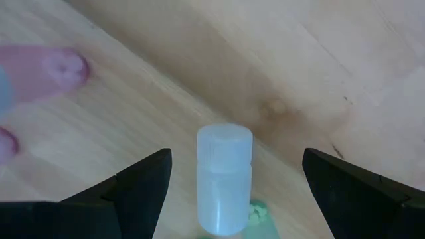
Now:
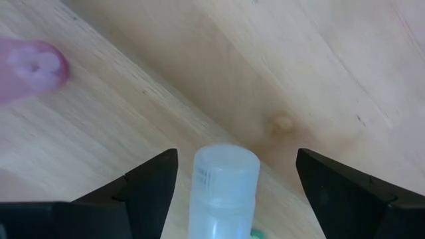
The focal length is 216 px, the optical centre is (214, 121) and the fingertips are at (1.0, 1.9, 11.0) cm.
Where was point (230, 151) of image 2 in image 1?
[228, 127]
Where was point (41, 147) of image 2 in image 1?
[70, 137]
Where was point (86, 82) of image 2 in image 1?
[104, 79]
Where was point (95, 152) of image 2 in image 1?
[115, 139]
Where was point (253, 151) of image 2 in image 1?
[247, 127]
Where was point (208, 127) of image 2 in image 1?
[211, 113]
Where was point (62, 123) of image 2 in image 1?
[86, 115]
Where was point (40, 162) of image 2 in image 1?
[70, 150]
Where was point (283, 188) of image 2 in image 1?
[279, 161]
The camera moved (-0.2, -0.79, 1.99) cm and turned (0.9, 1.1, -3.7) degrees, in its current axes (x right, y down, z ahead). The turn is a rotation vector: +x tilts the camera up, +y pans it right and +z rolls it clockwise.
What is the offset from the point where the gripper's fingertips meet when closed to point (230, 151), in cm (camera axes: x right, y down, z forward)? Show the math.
In image 1: (228, 127)
Lens distortion: small
Without the rotation = (228, 127) rotated by (-0.9, -1.1, 3.7) degrees = (223, 131)
Parallax in y = 131 - 151 = -20 px
Pixels from centre = 131 - 121 = 10 px
Depth = (focal length × move down - pixels from centre × move ahead) / parallax = (216 × (-0.79) - 10 × 1.99) / (-20) = (-170.64 - 19.9) / (-20) = -190.54 / (-20) = 9.5 cm
Right of the camera = (x - centre x) × depth / focal length = (230 - 214) × 9.5 / 216 = 0.7 cm
Down from the camera = (y - centre y) × depth / focal length = (151 - 121) × 9.5 / 216 = 1.3 cm
From the fingertips = (right, down, depth) - fingertips = (0.7, 1.3, 9.5) - (1.0, 1.9, 11.0) = (-0.3, -0.6, -1.5) cm
Is that point where the fingertips would close? maybe
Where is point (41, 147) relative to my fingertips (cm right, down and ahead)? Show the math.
In image 1: (70, 137)
Lens distortion: small
Without the rotation = (70, 137) rotated by (-0.9, -1.1, 3.7) degrees = (63, 131)
Parallax in x = 63 - 41 = 22 px
Pixels from centre = 63 - 214 = -151 px
Depth = (focal length × move right - pixels from centre × move ahead) / parallax = (216 × (-0.2) - (-151) × 1.99) / 22 = (-43.2 - (-300.49)) / 22 = 257.29 / 22 = 11.7 cm
Right of the camera = (x - centre x) × depth / focal length = (41 - 214) × 11.7 / 216 = -9.4 cm
Down from the camera = (y - centre y) × depth / focal length = (147 - 121) × 11.7 / 216 = 1.4 cm
From the fingertips = (right, down, depth) - fingertips = (-9.4, 1.4, 11.7) - (1.0, 1.9, 11.0) = (-10.4, -0.5, 0.7) cm
Is that point where the fingertips would close? no
